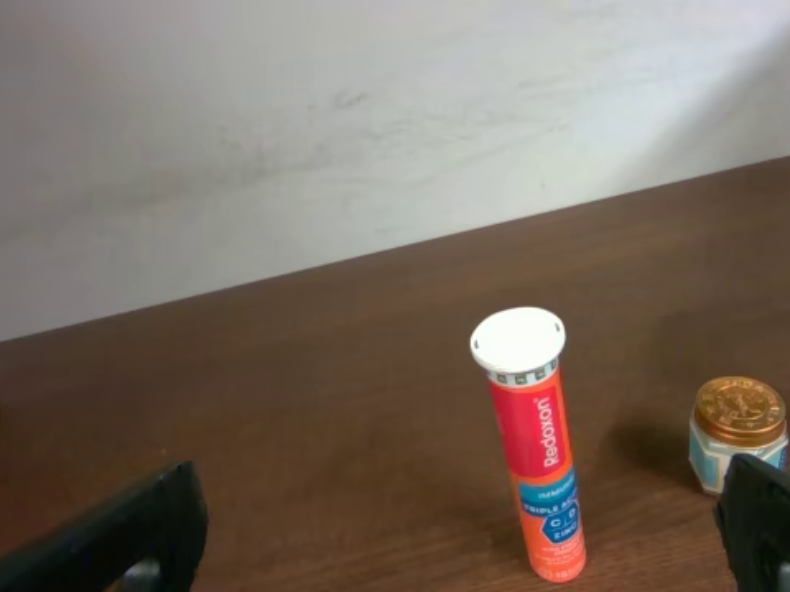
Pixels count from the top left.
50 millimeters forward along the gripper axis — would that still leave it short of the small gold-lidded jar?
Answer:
Yes.
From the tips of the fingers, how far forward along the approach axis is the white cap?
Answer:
86 millimeters forward.
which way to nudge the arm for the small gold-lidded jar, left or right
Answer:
Right!
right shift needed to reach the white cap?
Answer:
Yes.
